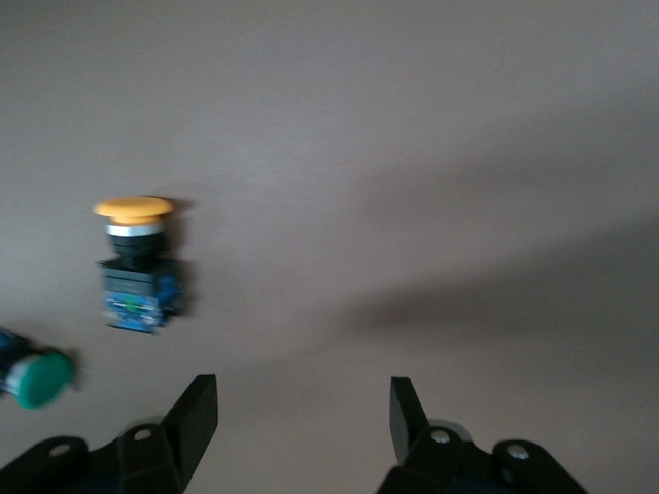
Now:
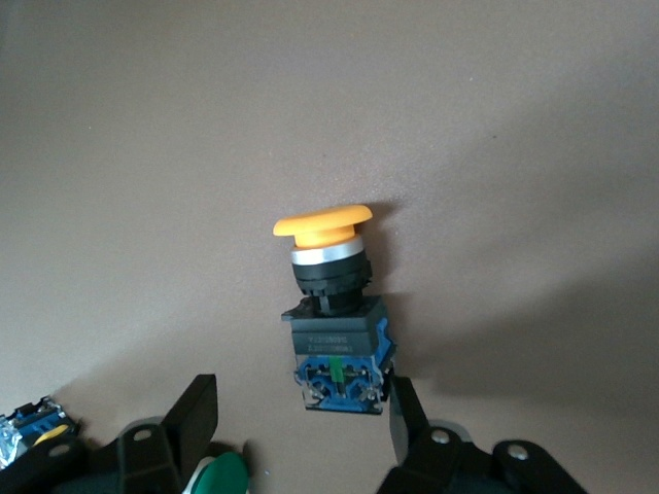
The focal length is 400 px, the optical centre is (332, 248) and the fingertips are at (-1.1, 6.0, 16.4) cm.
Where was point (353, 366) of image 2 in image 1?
[142, 303]
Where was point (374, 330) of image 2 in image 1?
[158, 283]
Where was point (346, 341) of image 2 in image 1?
[137, 287]
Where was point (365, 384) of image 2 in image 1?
[147, 315]
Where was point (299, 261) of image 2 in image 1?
[111, 232]
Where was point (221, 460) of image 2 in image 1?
[49, 359]
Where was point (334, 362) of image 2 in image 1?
[129, 299]
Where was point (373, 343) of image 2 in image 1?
[156, 291]
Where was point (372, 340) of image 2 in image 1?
[155, 289]
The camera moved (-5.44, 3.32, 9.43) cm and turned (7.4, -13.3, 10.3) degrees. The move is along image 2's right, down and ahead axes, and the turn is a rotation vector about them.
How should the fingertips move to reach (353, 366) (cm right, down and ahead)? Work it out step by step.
In image 1: (142, 303)
Lens distortion: small
Corrected for the turn = (142, 303) rotated by (-7.4, 13.3, -10.3) degrees = (258, 375)
Disparity in x = 258 - 353 = -95 px
Pixels from centre = 258 - 332 = -74 px
Depth = (focal length * move right - pixels from centre * move ahead) / disparity = (400 * (-5.44) - (-74) * 9.43) / (-95) = (-2176 - (-697.82)) / (-95) = -1478.18 / (-95) = 15.6 cm
Right of the camera = (x - centre x) * depth / focal length = (353 - 332) * 15.6 / 400 = 0.8 cm
Down from the camera = (y - centre y) * depth / focal length = (366 - 248) * 15.6 / 400 = 4.6 cm
From the fingertips = (right, down, depth) - fingertips = (0.8, 4.6, 15.6) - (-1.1, 6.0, 16.4) = (1.9, -1.4, -0.8) cm
Between the fingers? maybe
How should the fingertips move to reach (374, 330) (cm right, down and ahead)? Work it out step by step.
In image 1: (158, 283)
Lens distortion: small
Corrected for the turn = (158, 283) rotated by (-7.4, 13.3, -10.3) degrees = (270, 353)
Disparity in x = 270 - 374 = -104 px
Pixels from centre = 270 - 332 = -62 px
Depth = (focal length * move right - pixels from centre * move ahead) / disparity = (400 * (-5.44) - (-62) * 9.43) / (-104) = (-2176 - (-584.66)) / (-104) = -1591.34 / (-104) = 15.3 cm
Right of the camera = (x - centre x) * depth / focal length = (374 - 332) * 15.3 / 400 = 1.6 cm
Down from the camera = (y - centre y) * depth / focal length = (330 - 248) * 15.3 / 400 = 3.1 cm
From the fingertips = (right, down, depth) - fingertips = (1.6, 3.1, 15.3) - (-1.1, 6.0, 16.4) = (2.7, -2.9, -1.1) cm
Between the fingers? no
